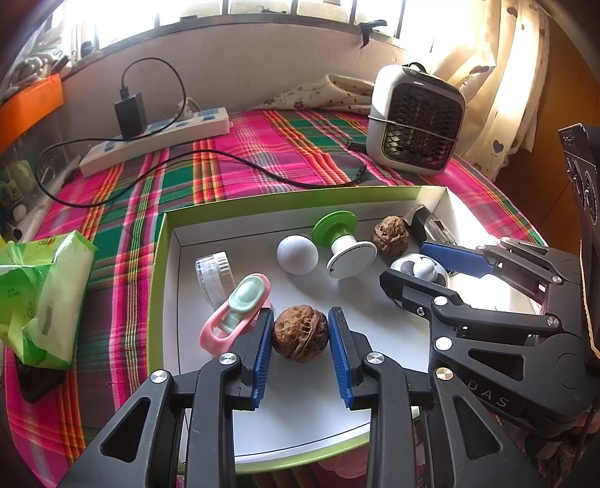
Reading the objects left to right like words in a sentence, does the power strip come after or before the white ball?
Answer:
Before.
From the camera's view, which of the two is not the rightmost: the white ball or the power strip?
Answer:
The power strip.
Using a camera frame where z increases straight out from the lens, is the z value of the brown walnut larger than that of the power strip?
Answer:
No.
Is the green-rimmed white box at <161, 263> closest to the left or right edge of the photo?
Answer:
Left.
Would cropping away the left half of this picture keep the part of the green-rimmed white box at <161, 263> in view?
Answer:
No.
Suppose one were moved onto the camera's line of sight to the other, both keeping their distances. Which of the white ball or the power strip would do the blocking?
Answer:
The white ball.
